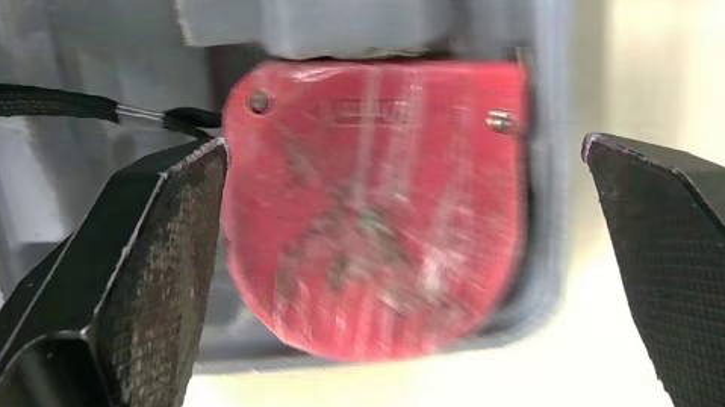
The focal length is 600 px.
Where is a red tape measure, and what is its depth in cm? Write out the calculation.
Position in the image: (373, 211)
Endpoints: (376, 61), (376, 360)
Apparent size = 360 - 61 = 299 px
Physical size ≈ 5.7 cm
Depth = focal length · physical size / apparent size = 600 · 5.7 / 299 = 11.4 cm
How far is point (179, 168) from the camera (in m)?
0.078
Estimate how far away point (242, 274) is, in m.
0.113
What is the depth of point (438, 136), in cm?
11.1
